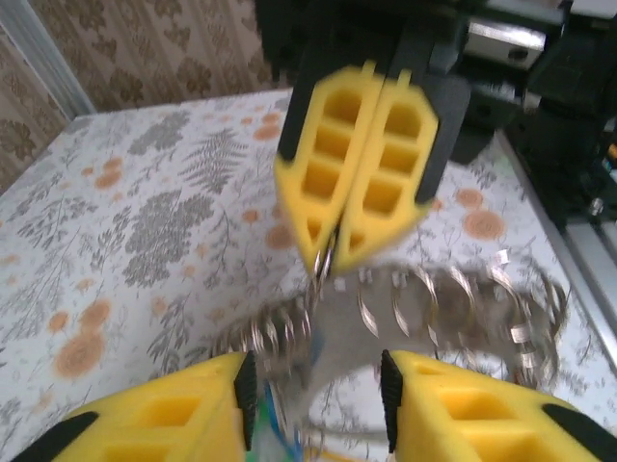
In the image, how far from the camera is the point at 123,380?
316mm

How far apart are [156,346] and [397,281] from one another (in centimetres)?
29.2

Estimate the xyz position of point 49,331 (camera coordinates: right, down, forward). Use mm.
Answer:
(-257, 98, 364)

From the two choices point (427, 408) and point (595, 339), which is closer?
point (427, 408)

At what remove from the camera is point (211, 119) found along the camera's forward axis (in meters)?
0.610

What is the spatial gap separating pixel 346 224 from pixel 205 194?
39.2 centimetres

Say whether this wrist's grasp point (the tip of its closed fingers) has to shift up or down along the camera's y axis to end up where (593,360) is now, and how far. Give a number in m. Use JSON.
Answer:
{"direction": "down", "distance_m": 0.058}

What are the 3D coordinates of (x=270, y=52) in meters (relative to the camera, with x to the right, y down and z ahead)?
(-0.016, -0.070, 0.147)

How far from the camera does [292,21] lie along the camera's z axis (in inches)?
5.01

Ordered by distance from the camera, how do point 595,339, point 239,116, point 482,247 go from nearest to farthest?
point 595,339
point 482,247
point 239,116

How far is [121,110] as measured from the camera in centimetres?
76.2

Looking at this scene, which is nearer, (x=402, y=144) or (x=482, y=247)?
(x=402, y=144)

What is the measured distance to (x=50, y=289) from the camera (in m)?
0.404

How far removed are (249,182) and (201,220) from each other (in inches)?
3.12

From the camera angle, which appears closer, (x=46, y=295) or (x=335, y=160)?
(x=335, y=160)

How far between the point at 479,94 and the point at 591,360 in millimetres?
237

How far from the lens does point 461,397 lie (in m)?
0.071

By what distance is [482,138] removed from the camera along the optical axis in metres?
0.154

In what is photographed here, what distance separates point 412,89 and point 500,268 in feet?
0.891

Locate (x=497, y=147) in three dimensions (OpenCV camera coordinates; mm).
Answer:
(223, -101, 447)

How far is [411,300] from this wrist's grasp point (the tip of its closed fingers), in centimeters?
3.4

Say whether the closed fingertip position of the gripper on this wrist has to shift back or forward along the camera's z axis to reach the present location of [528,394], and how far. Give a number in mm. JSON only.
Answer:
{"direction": "back", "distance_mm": 26}

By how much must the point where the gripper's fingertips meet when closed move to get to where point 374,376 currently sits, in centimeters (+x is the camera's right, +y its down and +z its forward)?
(4.6, 7.6, 19.1)

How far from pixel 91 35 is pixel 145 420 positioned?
78.7 cm

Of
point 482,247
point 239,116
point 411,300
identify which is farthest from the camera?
point 239,116

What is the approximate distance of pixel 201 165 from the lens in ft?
1.719

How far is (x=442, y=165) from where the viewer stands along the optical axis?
111 millimetres
